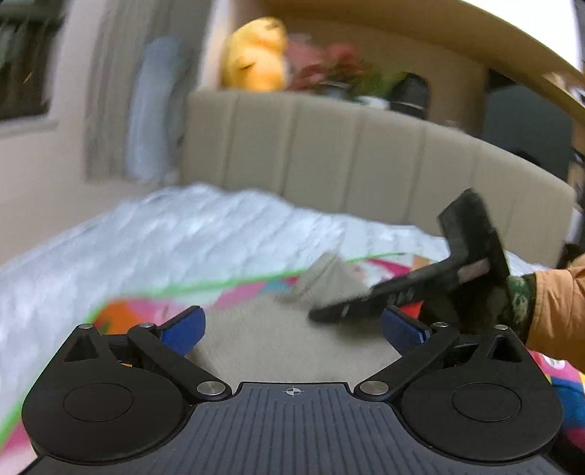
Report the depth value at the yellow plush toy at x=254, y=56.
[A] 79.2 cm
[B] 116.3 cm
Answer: A
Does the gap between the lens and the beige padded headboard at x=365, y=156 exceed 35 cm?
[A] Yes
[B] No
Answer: A
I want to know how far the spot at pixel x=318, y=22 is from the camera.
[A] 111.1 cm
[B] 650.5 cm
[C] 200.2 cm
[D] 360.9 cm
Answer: A
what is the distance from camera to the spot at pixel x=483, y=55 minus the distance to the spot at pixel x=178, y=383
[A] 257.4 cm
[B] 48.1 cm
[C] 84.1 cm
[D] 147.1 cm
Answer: C
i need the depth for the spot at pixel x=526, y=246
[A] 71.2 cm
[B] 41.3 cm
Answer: A
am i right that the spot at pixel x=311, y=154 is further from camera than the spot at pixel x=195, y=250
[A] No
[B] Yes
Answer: B
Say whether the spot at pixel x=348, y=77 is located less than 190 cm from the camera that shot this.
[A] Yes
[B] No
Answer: A
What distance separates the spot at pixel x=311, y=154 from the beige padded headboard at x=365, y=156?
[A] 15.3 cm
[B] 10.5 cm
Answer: A
